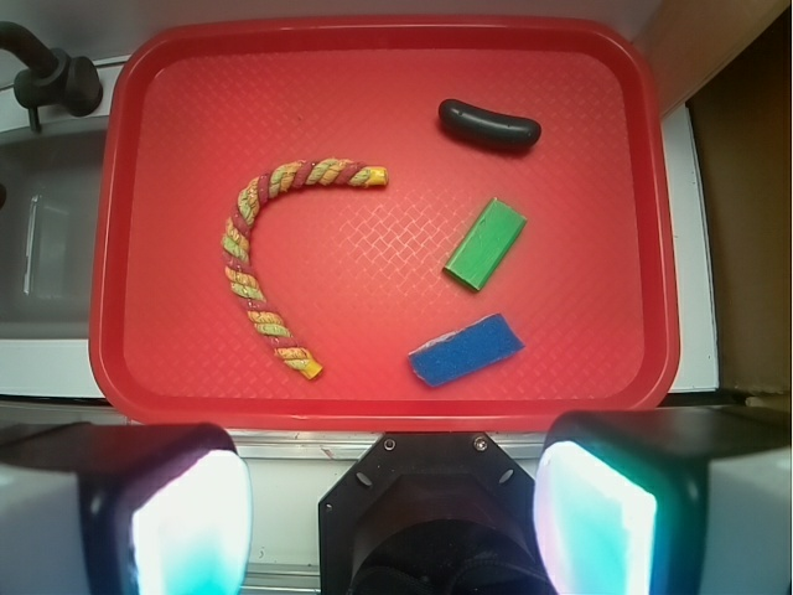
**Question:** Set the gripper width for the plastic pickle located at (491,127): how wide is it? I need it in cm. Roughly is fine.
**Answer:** Something like 2 centimeters.

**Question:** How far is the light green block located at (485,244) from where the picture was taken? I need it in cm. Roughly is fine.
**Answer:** That's 28 centimeters.

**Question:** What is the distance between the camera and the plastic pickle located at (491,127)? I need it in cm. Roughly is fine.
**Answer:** That's 29 centimeters.

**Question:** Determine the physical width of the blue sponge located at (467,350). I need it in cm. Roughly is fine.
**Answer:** roughly 3 centimeters

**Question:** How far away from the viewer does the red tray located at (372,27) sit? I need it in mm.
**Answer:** 300 millimeters or so.

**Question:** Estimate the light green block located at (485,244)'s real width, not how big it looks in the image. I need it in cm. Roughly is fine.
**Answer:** Close to 3 centimeters.

